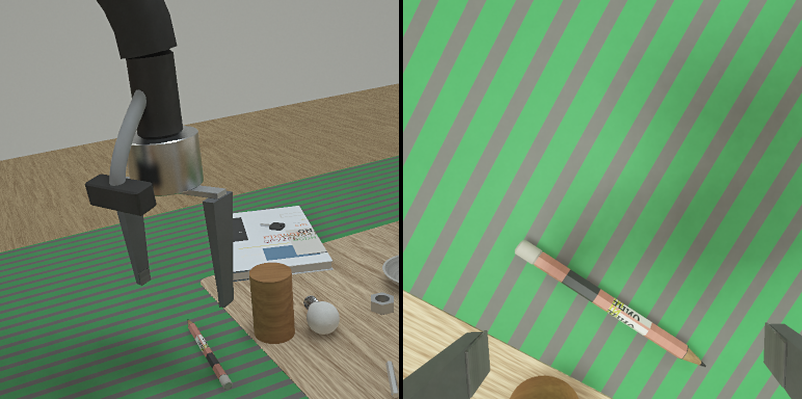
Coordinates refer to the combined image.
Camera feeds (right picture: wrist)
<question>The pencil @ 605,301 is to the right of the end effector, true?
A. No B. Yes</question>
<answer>A</answer>
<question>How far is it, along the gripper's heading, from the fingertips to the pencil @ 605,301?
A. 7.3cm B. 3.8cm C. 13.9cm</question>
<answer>A</answer>
